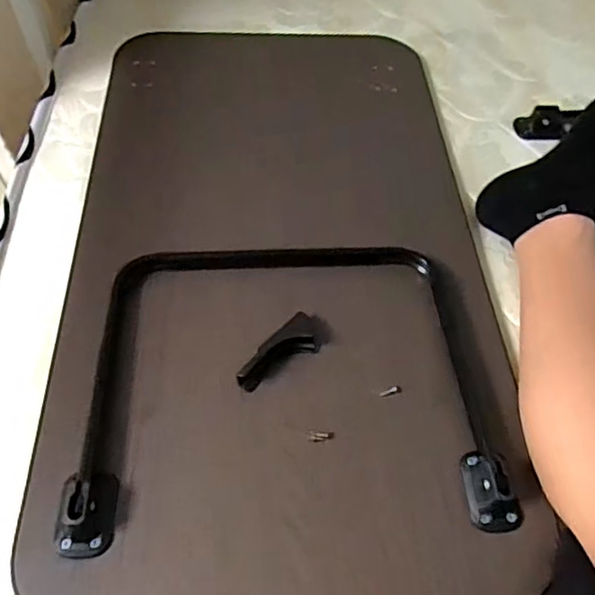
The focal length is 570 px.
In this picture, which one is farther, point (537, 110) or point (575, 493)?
point (537, 110)

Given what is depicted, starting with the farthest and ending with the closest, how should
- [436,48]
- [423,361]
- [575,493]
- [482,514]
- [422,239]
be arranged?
[436,48] → [422,239] → [423,361] → [482,514] → [575,493]

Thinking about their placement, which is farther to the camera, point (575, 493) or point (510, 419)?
point (510, 419)

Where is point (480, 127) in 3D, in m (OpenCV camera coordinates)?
(0.224, -0.209, 0.704)

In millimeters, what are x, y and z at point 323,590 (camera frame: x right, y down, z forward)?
(18, 204, 399)

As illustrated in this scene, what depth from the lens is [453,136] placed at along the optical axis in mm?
694

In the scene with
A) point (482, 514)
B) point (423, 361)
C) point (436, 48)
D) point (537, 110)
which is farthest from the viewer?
point (436, 48)

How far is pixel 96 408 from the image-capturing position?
44.7 cm

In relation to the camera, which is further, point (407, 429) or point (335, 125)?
point (335, 125)

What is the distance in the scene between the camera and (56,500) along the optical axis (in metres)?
0.42

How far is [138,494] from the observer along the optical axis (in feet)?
1.39

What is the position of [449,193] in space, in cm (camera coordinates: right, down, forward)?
(16.7, -11.4, 62.9)

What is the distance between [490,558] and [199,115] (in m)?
0.56

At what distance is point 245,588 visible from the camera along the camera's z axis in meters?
0.40

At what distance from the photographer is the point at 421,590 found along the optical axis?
39.9cm

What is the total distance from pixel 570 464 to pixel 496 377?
109mm

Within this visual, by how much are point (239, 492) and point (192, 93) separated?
19.93 inches

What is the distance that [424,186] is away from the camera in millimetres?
630

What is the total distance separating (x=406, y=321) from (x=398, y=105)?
12.83 inches

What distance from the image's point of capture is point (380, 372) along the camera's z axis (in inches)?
19.30

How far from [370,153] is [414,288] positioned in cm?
20.5

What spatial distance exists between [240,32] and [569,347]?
607 millimetres

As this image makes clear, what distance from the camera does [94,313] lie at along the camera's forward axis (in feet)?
1.68
